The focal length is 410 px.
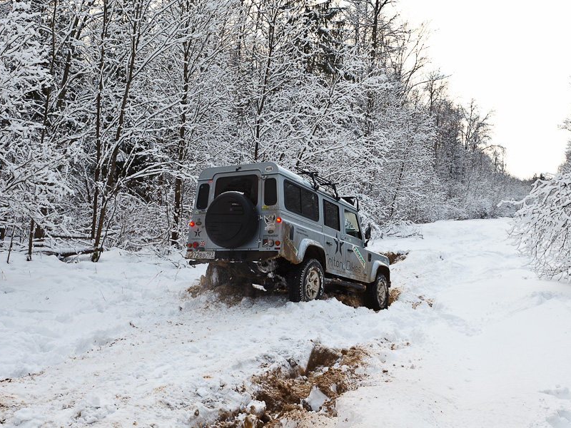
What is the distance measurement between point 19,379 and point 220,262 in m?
3.46

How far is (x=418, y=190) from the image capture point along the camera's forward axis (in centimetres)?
2346

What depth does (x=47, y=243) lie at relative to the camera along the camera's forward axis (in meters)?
8.85

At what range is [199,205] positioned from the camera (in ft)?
23.7

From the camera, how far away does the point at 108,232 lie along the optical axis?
1060 cm

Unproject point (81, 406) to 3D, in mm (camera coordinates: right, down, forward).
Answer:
(-1553, 1467, 3091)

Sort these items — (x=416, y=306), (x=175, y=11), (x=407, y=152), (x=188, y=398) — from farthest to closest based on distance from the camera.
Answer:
(x=407, y=152), (x=175, y=11), (x=416, y=306), (x=188, y=398)

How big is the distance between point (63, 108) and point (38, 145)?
3.66 metres

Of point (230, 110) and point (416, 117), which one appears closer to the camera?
point (230, 110)

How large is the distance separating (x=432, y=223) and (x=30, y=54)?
21857 mm

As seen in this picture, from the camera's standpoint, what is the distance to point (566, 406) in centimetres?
357

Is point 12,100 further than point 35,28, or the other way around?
point 35,28

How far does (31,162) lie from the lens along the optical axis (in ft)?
20.9

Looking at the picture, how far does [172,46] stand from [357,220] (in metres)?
6.29

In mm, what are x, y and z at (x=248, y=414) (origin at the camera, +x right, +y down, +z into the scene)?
(-317, 1695, 3475)

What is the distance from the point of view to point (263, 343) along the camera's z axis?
16.2ft

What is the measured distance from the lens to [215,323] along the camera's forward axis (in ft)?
19.2

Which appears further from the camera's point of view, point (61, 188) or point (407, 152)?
point (407, 152)

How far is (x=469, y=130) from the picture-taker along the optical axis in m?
45.5

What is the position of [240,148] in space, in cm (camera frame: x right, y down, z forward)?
(-143, -210, 1318)

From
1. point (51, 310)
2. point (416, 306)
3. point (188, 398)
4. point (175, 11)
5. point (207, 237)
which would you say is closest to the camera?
point (188, 398)

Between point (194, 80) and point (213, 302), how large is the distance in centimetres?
700

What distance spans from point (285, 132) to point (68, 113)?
5962mm
